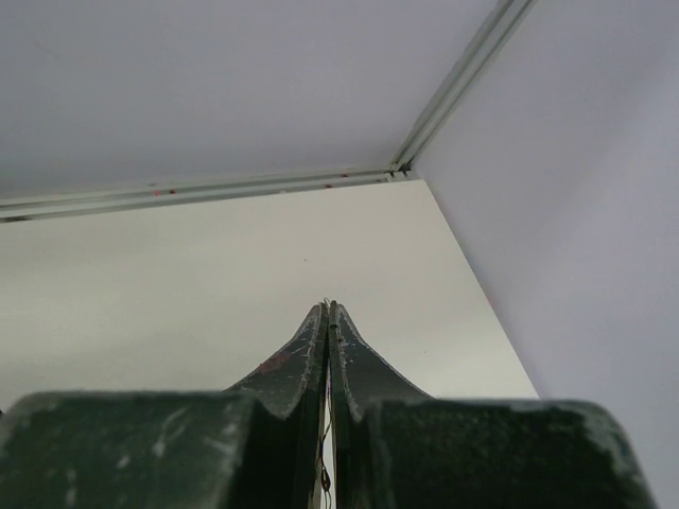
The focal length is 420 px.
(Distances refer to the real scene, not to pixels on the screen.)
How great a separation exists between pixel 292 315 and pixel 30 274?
0.302m

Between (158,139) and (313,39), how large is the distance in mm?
237

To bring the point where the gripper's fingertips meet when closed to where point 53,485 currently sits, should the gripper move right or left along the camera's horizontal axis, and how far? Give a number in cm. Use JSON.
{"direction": "left", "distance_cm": 1.7}

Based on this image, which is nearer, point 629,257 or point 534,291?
point 629,257

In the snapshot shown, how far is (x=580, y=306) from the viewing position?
1.826 feet

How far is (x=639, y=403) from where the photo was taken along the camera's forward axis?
512 mm

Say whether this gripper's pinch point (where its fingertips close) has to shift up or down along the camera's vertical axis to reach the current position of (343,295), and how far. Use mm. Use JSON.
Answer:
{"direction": "down", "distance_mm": 33}

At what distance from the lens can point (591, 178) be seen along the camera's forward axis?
51.7 cm

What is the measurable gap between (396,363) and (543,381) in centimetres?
24.4

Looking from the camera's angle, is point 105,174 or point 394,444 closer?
point 394,444

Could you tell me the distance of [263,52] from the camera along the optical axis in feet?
1.602

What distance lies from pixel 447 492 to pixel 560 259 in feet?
2.028

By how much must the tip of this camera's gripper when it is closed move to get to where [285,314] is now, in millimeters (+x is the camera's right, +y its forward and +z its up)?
(-66, 396, -54)

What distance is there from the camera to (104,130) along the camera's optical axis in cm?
50.0

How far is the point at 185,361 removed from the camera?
47.3 centimetres

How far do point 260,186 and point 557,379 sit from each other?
1.748 ft

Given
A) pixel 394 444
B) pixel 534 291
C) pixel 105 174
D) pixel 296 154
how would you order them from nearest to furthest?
pixel 394 444
pixel 105 174
pixel 534 291
pixel 296 154

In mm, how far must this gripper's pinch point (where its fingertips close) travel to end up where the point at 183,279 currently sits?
416

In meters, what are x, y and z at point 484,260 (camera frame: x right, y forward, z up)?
(0.240, 0.687, -0.004)

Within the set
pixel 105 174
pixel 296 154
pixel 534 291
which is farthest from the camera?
pixel 296 154

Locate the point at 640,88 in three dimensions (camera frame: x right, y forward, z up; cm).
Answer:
(33.3, 45.5, 18.8)

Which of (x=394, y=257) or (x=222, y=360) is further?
(x=394, y=257)

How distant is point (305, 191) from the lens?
693 millimetres

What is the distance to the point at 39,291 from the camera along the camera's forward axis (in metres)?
0.453

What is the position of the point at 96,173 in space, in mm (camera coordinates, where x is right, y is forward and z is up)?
(-327, 554, 114)

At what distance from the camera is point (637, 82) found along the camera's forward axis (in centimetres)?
45.7

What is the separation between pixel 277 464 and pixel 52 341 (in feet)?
1.629
